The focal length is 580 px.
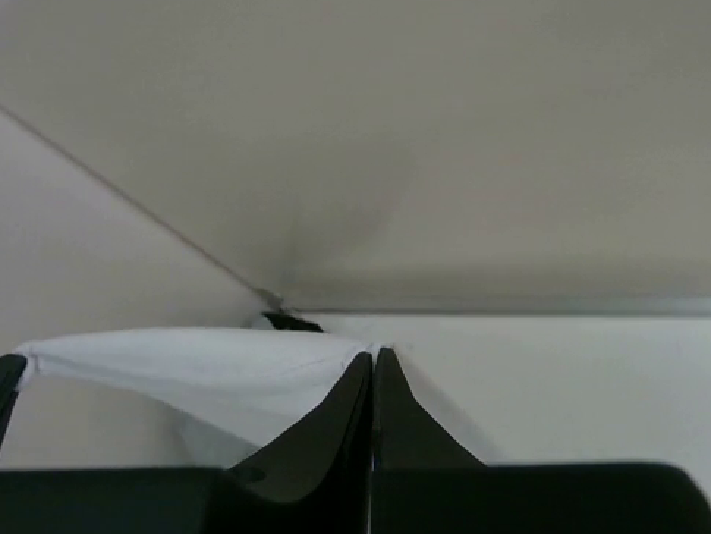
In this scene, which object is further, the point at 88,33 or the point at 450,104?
the point at 88,33

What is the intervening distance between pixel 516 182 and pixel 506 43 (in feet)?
0.503

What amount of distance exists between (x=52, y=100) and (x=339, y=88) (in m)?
0.369

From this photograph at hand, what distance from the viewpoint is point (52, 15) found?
522 millimetres

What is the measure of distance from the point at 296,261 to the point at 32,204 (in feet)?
1.132

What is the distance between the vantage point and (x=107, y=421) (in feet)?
2.731

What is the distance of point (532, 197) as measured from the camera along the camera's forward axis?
1.700ft

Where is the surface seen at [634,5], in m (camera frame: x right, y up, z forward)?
(0.160, 0.150, 0.323)

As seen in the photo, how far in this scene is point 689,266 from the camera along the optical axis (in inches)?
21.03

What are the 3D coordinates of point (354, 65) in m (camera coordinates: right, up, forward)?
(-0.001, 0.152, 0.442)

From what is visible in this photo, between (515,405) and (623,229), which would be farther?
(515,405)

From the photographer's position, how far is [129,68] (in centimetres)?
54.6

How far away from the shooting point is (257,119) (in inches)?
21.64

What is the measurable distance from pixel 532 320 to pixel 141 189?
53.3 centimetres

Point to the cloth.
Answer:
(204, 363)

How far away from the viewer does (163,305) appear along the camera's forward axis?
907mm

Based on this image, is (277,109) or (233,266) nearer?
(277,109)

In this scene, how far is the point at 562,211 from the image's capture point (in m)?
0.525
